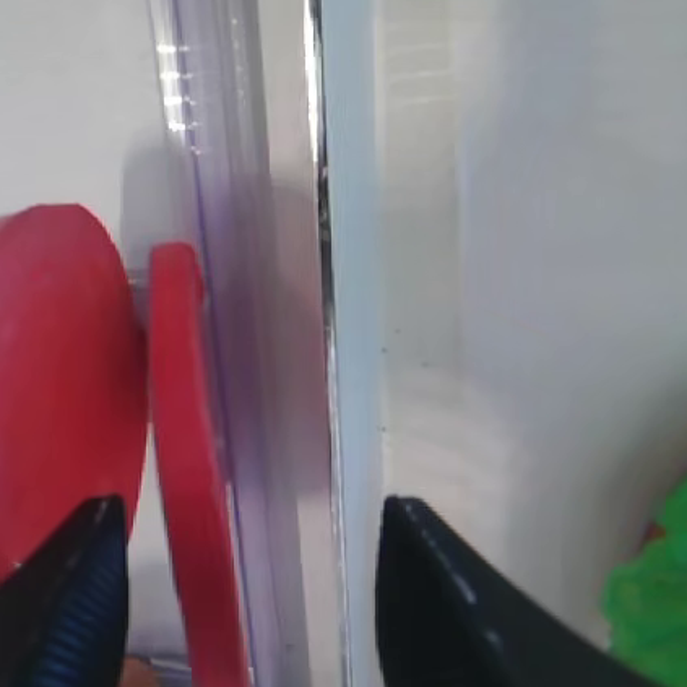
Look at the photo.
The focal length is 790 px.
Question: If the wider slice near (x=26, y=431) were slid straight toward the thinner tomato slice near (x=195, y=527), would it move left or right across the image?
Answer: right

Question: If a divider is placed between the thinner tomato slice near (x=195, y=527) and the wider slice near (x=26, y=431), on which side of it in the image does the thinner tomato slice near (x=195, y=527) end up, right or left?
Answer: right

